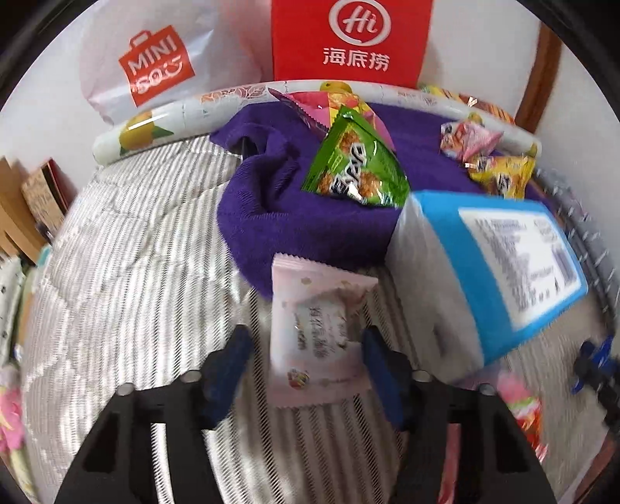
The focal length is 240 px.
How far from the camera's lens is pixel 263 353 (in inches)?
4.71

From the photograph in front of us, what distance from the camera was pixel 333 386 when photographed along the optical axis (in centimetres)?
10.6

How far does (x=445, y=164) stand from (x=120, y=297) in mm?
345

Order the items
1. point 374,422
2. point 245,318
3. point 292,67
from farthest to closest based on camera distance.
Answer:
point 292,67
point 245,318
point 374,422

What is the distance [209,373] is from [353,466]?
0.08 metres

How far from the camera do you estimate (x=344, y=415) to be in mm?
102

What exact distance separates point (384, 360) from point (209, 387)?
0.07 metres

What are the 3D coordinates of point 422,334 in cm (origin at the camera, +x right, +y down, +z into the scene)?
(6.1, 3.4, 11.0)

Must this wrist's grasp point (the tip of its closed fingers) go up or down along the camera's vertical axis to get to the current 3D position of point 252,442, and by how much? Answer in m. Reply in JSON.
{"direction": "down", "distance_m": 0.050}

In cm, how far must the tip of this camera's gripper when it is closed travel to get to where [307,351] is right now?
2.6

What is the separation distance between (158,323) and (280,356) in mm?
82

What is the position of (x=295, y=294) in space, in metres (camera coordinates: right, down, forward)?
(-0.005, 0.011, 0.107)

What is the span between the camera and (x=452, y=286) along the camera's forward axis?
3.30 inches

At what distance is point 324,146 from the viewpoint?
15.2cm

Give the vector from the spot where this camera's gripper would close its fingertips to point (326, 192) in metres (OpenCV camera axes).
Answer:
(0.016, -0.092, 0.041)

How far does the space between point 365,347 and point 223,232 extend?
94 millimetres

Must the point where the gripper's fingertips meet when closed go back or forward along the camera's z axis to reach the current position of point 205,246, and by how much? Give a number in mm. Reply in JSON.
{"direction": "forward", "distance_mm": 27}

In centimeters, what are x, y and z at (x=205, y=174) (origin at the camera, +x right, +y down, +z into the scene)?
(-9.7, -9.2, 20.4)

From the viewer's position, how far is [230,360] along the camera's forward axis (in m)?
0.09

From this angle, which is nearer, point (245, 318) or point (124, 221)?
point (245, 318)

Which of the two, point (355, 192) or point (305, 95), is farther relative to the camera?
point (305, 95)

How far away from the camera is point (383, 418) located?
0.10 metres

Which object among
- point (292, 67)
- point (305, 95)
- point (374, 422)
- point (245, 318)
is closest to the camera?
point (374, 422)

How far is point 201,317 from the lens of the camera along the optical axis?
12.9cm

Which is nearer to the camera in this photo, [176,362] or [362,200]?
[176,362]

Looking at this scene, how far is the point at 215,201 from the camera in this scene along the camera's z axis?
182mm

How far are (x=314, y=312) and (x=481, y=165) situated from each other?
0.25 m
